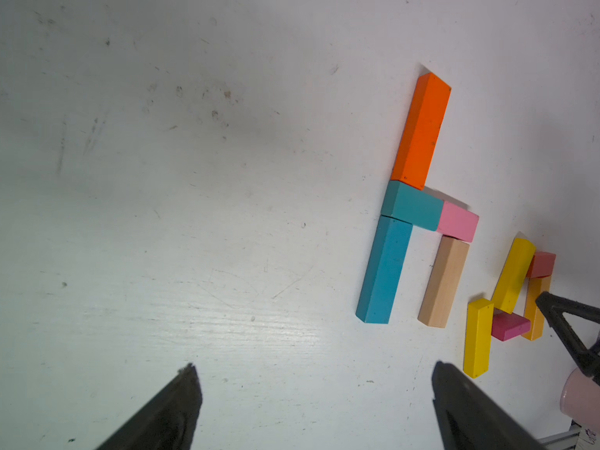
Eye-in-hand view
> Can I get the width of the orange bar @ (x=432, y=91)?
31 mm
> How far is the short teal block @ (x=393, y=230) away from the orange bar @ (x=432, y=91)?
116 mm
> Give your best guess for how wide the short teal block @ (x=393, y=230) is.
32 mm
> How much length does the short teal block @ (x=393, y=230) have?
89 mm
> What's the as-the-crow-flies distance from the pink block @ (x=458, y=222) to the yellow block @ (x=510, y=282)?
137 mm
